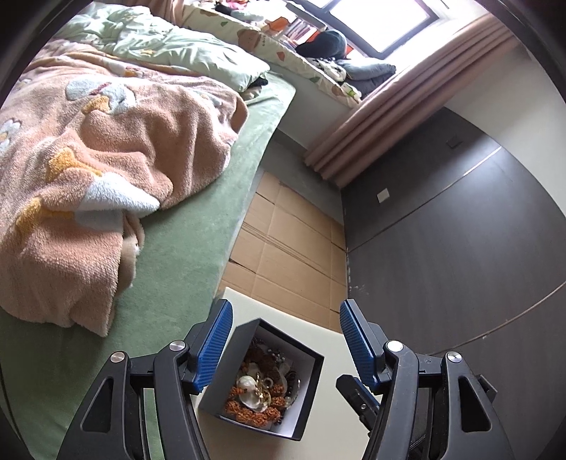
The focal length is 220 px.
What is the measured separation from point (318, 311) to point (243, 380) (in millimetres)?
809

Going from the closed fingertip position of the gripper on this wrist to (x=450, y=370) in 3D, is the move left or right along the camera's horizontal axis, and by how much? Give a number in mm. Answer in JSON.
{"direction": "right", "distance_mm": 62}

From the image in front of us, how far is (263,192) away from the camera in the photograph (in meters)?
1.137

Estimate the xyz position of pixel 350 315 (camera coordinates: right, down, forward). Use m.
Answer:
(0.032, 0.034, 0.100)

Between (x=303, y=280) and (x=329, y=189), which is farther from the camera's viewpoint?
(x=329, y=189)

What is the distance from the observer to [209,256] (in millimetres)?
281

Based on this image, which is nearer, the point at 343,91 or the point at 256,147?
the point at 256,147

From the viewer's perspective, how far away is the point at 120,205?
0.515ft

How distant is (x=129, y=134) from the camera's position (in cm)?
19.0

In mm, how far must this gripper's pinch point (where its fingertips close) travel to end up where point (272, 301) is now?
733

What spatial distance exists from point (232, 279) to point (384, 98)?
4.416 feet

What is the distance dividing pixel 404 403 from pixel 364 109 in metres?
1.479

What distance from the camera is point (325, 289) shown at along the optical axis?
1060mm

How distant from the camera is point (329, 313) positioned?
996 millimetres

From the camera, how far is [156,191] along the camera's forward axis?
0.217 m

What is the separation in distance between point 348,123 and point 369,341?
145.1 centimetres

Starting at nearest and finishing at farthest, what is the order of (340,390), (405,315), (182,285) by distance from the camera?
(340,390) → (182,285) → (405,315)

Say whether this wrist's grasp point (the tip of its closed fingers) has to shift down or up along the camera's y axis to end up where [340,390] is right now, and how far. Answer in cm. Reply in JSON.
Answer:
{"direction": "down", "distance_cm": 9.2}

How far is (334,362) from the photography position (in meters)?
0.318

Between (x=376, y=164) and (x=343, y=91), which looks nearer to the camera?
(x=343, y=91)

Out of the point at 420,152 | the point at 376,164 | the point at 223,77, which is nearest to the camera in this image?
the point at 223,77

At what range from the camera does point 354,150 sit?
1343 mm

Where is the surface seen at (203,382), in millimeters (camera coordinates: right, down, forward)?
(-31, 52, 67)

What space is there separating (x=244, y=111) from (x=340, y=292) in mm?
970

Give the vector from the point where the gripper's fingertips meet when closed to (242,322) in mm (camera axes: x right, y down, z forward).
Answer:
(-53, 63, 131)

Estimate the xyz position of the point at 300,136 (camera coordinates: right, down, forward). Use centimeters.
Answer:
(11.7, -82.1, 149.3)

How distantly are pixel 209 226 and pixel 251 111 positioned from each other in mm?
482
